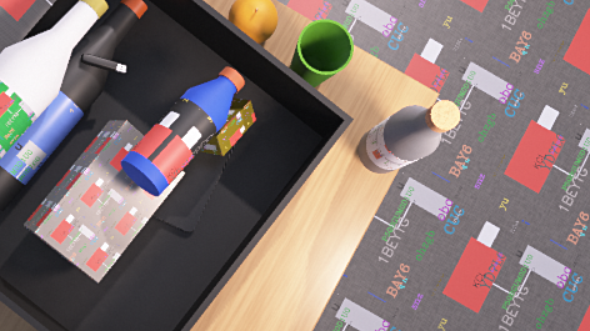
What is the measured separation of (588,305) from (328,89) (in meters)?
1.28

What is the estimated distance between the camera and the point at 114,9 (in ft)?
3.37

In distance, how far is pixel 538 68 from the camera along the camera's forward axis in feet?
6.98

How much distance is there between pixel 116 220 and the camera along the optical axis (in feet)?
2.98

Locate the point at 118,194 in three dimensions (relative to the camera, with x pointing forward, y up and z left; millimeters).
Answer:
(907, -32, 199)

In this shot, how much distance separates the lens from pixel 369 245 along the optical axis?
1.99 m

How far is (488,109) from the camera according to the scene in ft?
6.85

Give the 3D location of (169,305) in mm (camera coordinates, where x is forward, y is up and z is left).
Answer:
(990, -172, 154)

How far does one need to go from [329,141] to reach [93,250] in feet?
0.96

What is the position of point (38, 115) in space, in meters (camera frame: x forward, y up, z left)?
(0.882, 0.056, 0.283)

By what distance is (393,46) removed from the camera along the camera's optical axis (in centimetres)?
206.8

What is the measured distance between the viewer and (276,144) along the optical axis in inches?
40.98

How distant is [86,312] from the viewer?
0.97 meters

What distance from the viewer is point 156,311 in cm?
98.6
